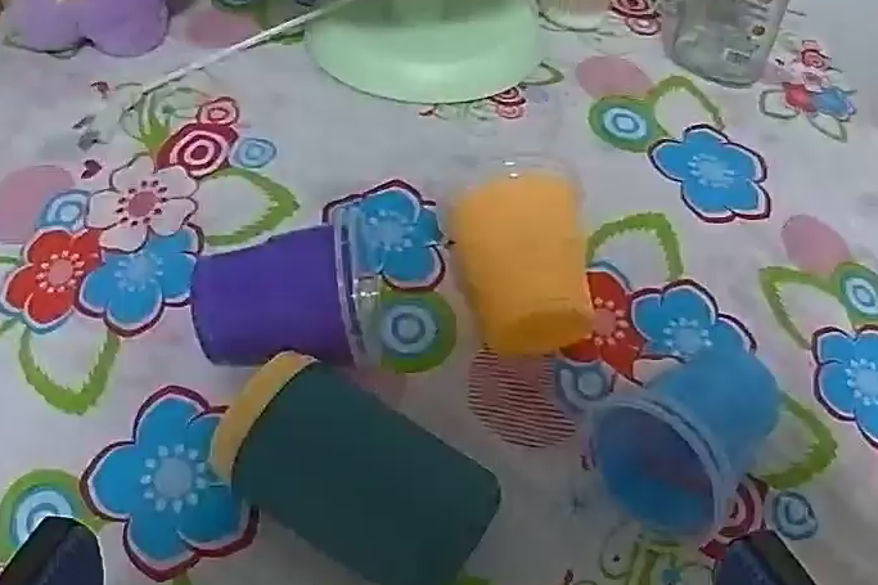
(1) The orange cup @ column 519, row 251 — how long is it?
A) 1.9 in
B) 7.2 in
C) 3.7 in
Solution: C
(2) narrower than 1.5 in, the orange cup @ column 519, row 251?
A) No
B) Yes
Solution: A
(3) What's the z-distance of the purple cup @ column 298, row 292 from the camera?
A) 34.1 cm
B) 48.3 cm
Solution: A
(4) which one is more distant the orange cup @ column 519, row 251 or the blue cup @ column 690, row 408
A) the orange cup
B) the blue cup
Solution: A
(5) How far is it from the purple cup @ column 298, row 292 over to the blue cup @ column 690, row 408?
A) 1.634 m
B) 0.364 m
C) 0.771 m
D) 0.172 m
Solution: D
